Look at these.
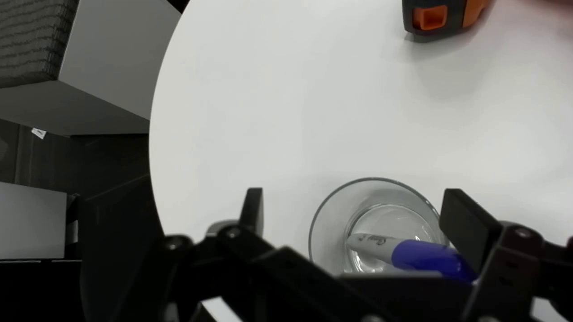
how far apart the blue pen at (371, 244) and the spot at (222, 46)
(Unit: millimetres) 307
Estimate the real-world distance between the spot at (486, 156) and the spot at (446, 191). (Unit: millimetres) 134
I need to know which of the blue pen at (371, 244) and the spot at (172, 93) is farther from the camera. spot at (172, 93)
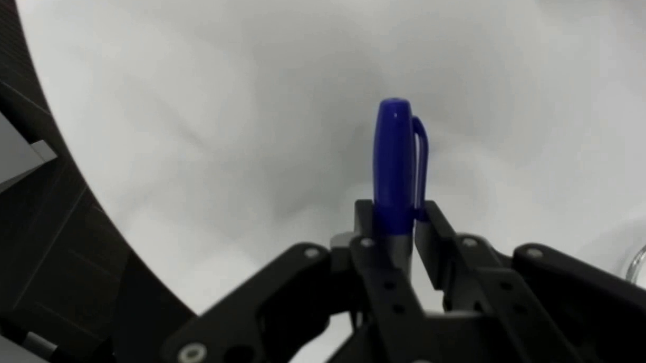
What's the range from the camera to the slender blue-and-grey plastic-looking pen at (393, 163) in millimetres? 153
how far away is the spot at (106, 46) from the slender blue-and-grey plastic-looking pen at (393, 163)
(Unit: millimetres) 182
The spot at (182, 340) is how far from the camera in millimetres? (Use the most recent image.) 86
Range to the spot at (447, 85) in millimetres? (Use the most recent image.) 219
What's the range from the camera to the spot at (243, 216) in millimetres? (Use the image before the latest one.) 128
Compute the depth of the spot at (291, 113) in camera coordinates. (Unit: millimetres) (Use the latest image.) 232
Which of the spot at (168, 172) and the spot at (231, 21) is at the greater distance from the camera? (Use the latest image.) spot at (168, 172)
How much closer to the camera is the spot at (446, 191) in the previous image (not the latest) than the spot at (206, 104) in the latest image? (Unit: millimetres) 78
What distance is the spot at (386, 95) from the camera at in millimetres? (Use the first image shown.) 308
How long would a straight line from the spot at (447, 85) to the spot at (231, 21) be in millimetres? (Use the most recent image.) 125
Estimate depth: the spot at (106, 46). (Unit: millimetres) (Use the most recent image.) 223
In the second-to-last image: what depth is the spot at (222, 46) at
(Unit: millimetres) 412
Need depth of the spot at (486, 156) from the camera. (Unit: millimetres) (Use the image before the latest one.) 259
